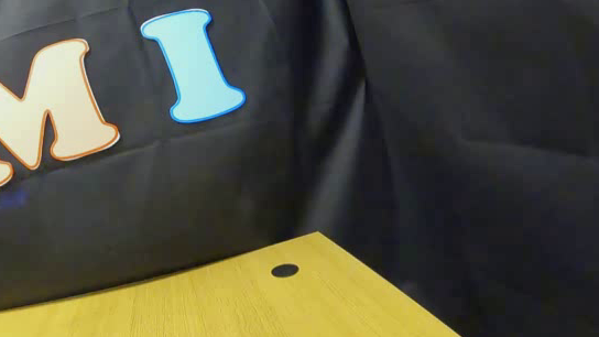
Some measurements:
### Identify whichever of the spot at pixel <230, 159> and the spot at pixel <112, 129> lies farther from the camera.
the spot at pixel <230, 159>

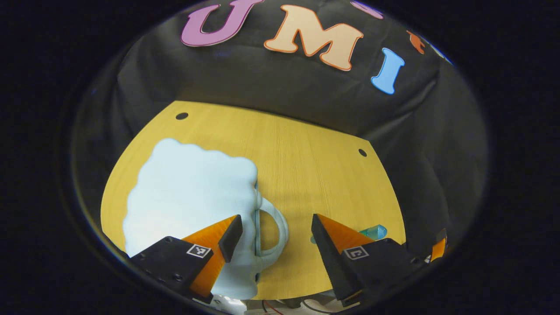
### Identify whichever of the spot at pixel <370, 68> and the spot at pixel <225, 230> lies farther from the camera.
the spot at pixel <370, 68>

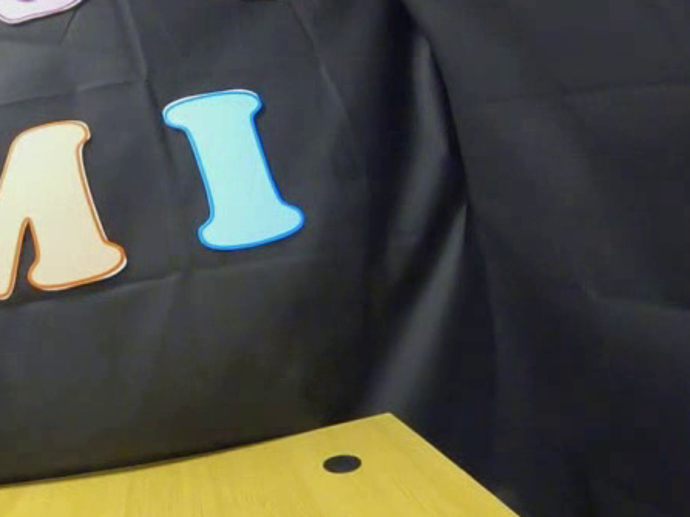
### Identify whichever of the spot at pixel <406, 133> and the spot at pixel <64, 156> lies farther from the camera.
the spot at pixel <406, 133>

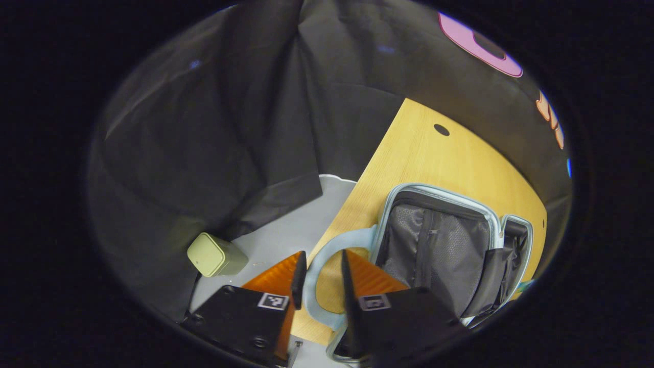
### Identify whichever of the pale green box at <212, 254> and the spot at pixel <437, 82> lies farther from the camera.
the pale green box at <212, 254>

